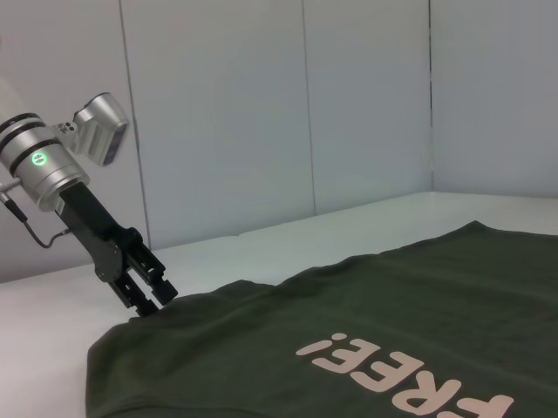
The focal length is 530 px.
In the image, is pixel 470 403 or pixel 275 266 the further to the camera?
pixel 275 266

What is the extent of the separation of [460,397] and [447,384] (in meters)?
0.019

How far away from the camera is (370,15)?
1.203 m

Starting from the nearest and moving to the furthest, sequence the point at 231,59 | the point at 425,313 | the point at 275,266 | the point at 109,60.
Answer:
the point at 425,313 < the point at 275,266 < the point at 109,60 < the point at 231,59

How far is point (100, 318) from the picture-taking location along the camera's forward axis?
587mm

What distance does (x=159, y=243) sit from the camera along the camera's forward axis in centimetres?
94.3

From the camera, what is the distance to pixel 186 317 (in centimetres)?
53.7

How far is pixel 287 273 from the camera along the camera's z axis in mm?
708

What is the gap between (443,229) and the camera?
907 millimetres

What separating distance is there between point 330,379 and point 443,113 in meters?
1.048

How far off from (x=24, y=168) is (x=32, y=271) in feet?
1.159

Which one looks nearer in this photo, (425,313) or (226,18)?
(425,313)

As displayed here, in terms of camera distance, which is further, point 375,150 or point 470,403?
point 375,150

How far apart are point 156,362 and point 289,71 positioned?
77.6cm

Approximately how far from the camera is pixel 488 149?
1.229 meters

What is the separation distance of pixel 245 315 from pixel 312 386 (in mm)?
155

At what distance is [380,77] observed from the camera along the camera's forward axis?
1.239 metres

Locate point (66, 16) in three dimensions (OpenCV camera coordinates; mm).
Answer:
(-337, -302, 829)

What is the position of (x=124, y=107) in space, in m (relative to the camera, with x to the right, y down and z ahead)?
(-0.268, -0.174, 0.892)

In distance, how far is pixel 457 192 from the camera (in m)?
1.299

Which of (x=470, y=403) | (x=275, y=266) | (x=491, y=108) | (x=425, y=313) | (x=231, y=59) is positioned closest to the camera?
(x=470, y=403)

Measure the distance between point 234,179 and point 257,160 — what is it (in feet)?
0.220

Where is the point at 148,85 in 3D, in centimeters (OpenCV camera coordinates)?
(-23.3, -21.5, 91.4)
